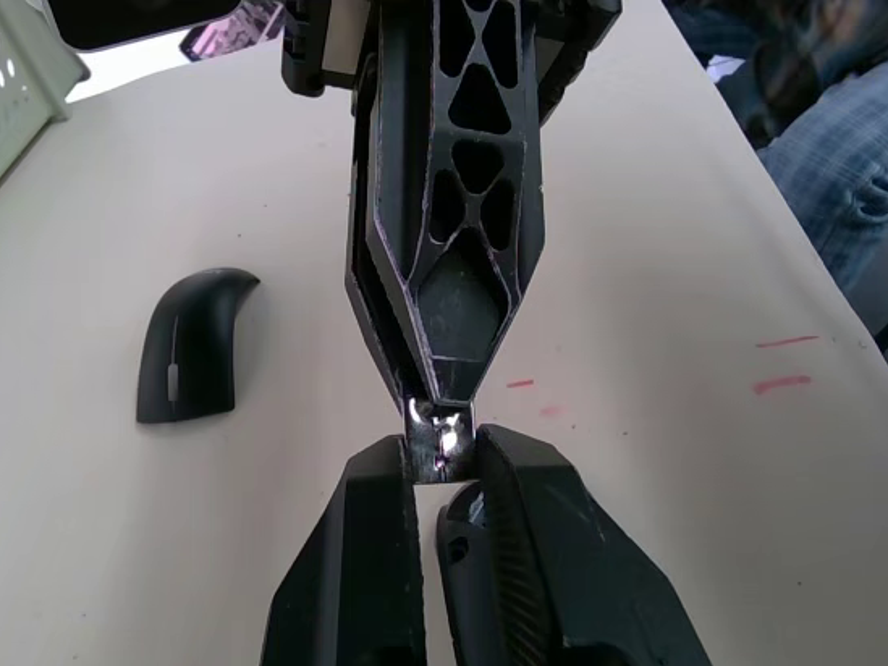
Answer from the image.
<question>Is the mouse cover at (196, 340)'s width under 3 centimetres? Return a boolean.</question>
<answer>false</answer>
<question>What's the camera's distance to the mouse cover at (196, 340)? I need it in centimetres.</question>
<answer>33.2 centimetres</answer>
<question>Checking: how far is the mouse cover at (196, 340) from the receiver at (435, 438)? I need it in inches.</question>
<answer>10.3 inches</answer>
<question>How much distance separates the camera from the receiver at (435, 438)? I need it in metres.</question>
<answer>0.096 metres</answer>
